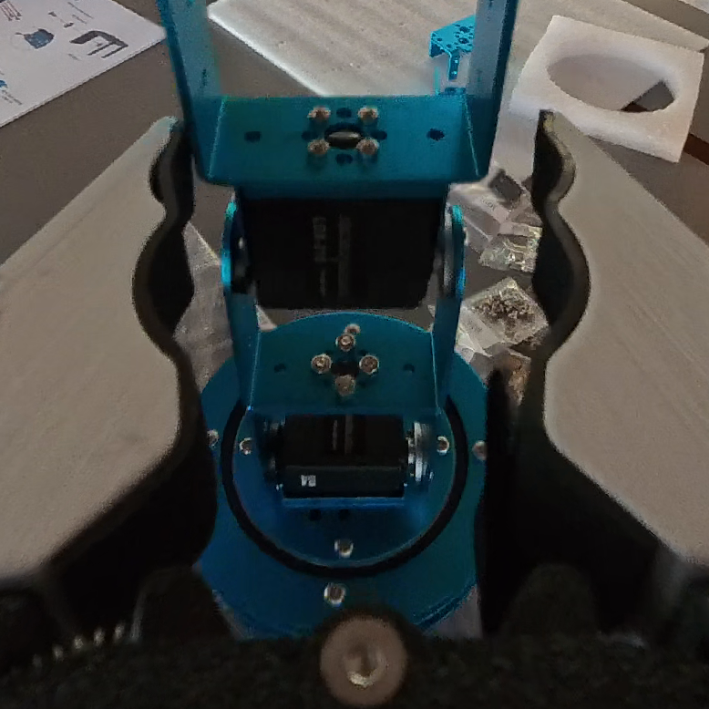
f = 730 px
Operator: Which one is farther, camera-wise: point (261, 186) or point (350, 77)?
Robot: point (350, 77)
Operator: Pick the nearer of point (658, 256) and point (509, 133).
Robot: point (658, 256)
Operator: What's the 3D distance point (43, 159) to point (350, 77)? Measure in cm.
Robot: 22.2
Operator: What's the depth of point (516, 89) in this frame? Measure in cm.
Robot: 48.7
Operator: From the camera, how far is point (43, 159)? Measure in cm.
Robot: 47.7
